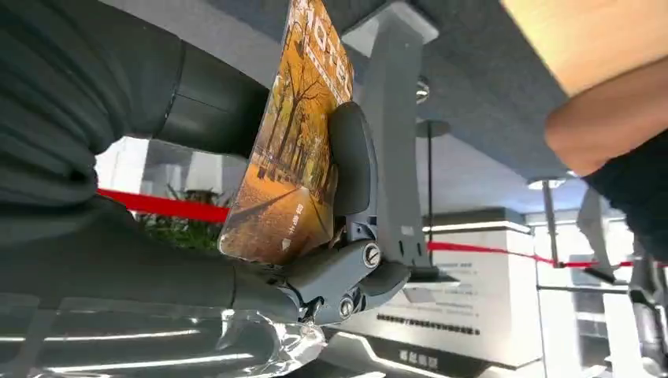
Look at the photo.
Checking: how far is the surface at (588,109) from my camera right now, in metres? Return JSON. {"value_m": 0.48}
From the camera, how far is the surface at (385,212), in metres? Return JSON. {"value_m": 1.19}
What is the distance between the camera and the surface at (354,52), in metres? Return JSON. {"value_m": 1.74}
is the camera less than 1.5 meters away from the surface at (605,216)
Return JSON. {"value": false}
